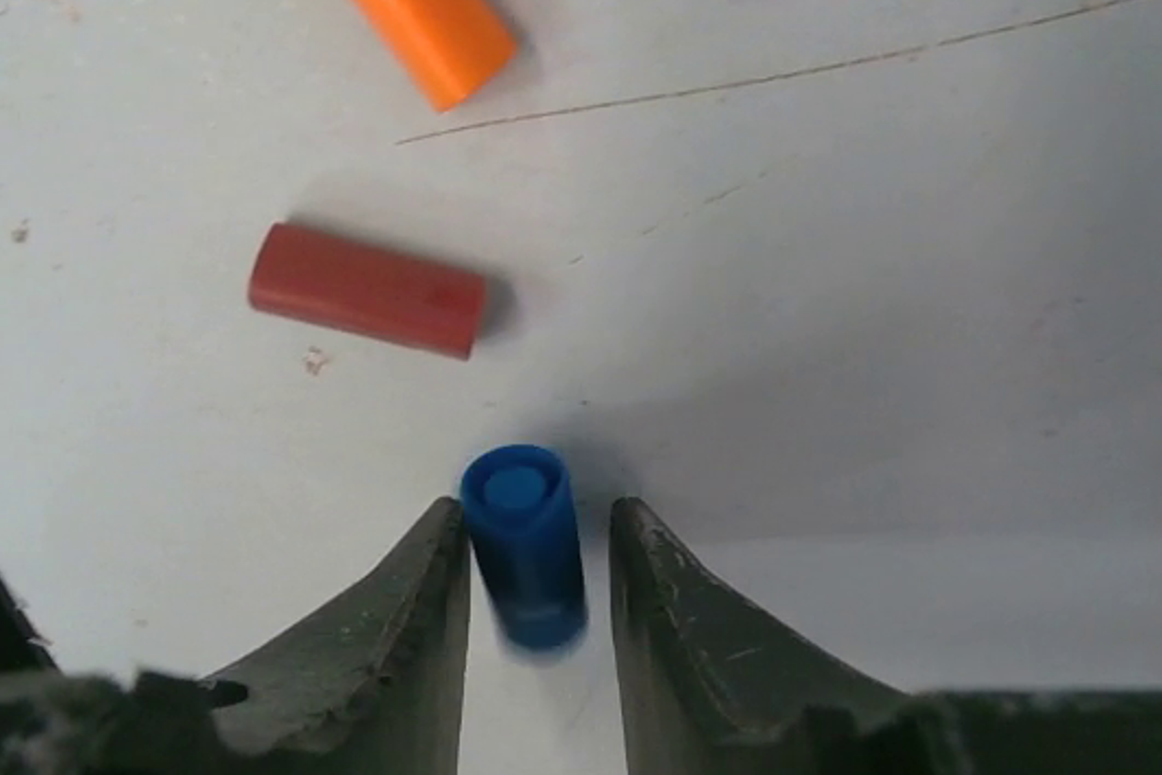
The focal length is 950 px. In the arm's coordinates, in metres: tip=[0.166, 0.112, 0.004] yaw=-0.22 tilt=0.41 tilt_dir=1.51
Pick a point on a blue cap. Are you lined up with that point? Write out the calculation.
Blue cap: at (519, 511)
Spot straight below the gripper: (537, 514)
Error right in the picture ≈ -0.001 m
Error up in the picture ≈ 0.012 m
Picture right, in the arm's axes = (cos(yaw), sin(yaw)) = (cos(-0.22), sin(-0.22)) = (0.976, -0.218)
Picture up, in the arm's axes = (-sin(yaw), cos(yaw)) = (0.218, 0.976)
Move = error right × picture right + error up × picture up = -0.001 × (0.976, -0.218) + 0.012 × (0.218, 0.976) = (0.002, 0.012) m
New position = tip + move = (0.166, 0.112) + (0.002, 0.012) = (0.168, 0.124) m
Distance to move = √(0.002² + 0.012²) = 0.012 m
Lined up (within 0.02 m)? 0.012 < 0.02, so yes
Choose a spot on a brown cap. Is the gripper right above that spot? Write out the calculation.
Brown cap: at (368, 290)
Spot straight below the gripper: (537, 514)
Error right in the picture ≈ -0.021 m
Error up in the picture ≈ 0.040 m
Picture right, in the arm's axes = (cos(yaw), sin(yaw)) = (cos(-0.22), sin(-0.22)) = (0.976, -0.218)
Picture up, in the arm's axes = (-sin(yaw), cos(yaw)) = (0.218, 0.976)
Move = error right × picture right + error up × picture up = -0.021 × (0.976, -0.218) + 0.040 × (0.218, 0.976) = (-0.012, 0.044) m
New position = tip + move = (0.166, 0.112) + (-0.012, 0.044) = (0.154, 0.156) m
Distance to move = √((-0.012)² + 0.044²) = 0.046 m
Lined up (within 0.02 m)? 0.046 ≥ 0.02, so no
